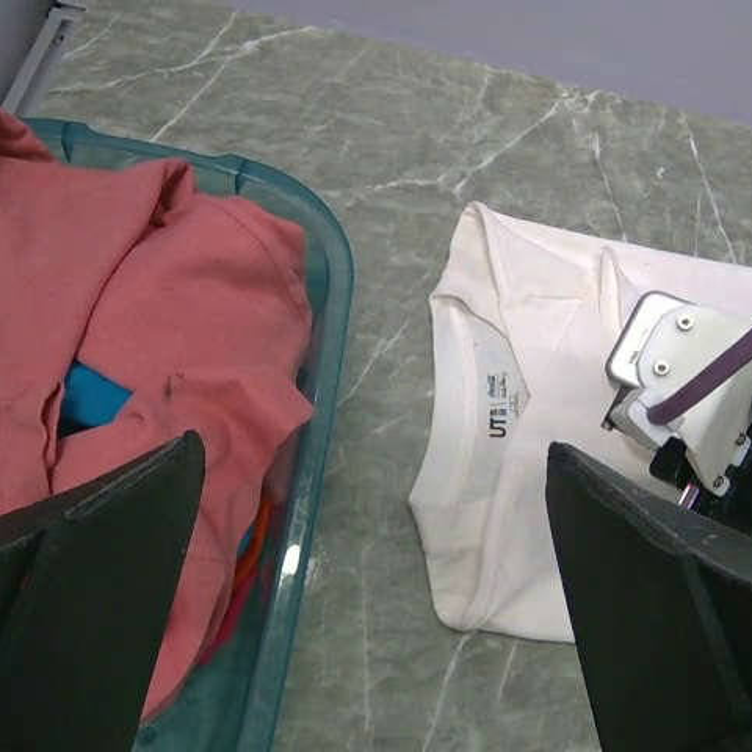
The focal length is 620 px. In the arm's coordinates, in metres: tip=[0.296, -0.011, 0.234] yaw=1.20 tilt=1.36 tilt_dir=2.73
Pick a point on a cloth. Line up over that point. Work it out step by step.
Cloth: at (533, 301)
Going straight down, the gripper lands at: (313, 587)
Error right in the image ≈ 0.143 m
Error up in the image ≈ 0.200 m
Image right, in the arm's axes = (cos(yaw), sin(yaw)) = (cos(1.20), sin(1.20)) = (0.362, 0.932)
Image up, in the arm's axes = (-sin(yaw), cos(yaw)) = (-0.932, 0.362)
Move = error right × image right + error up × image up = 0.143 × (0.362, 0.932) + 0.200 × (-0.932, 0.362) = (-0.135, 0.206) m
Goal = tip + move = (0.296, -0.011) + (-0.135, 0.206) = (0.161, 0.195) m
Distance to move = √((-0.135)² + 0.206²) = 0.246 m
Lined up already (within 0.02 m)? 0.246 ≥ 0.02, so no
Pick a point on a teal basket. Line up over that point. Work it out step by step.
Teal basket: at (213, 705)
Going straight down, the gripper lands at: (313, 587)
Error right in the image ≈ -0.046 m
Error up in the image ≈ -0.060 m
Image right, in the arm's axes = (cos(yaw), sin(yaw)) = (cos(1.20), sin(1.20)) = (0.362, 0.932)
Image up, in the arm's axes = (-sin(yaw), cos(yaw)) = (-0.932, 0.362)
Move = error right × image right + error up × image up = -0.046 × (0.362, 0.932) + (-0.060) × (-0.932, 0.362) = (0.039, -0.065) m
Goal = tip + move = (0.296, -0.011) + (0.039, -0.065) = (0.335, -0.076) m
Distance to move = √(0.039² + (-0.065)²) = 0.076 m
Lined up already (within 0.02 m)? 0.076 ≥ 0.02, so no
